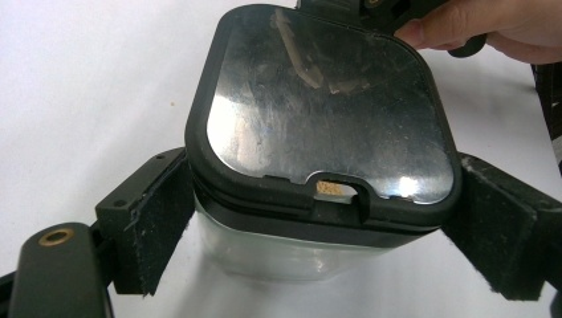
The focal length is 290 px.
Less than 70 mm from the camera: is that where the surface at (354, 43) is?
No
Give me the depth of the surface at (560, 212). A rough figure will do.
61 mm
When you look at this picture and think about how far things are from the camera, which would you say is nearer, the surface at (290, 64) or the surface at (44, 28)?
The surface at (290, 64)
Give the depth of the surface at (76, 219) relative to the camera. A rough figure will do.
133 mm
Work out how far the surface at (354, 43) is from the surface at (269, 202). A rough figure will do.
61 mm
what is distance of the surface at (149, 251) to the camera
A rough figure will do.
70 mm
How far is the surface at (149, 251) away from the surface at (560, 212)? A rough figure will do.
93 mm
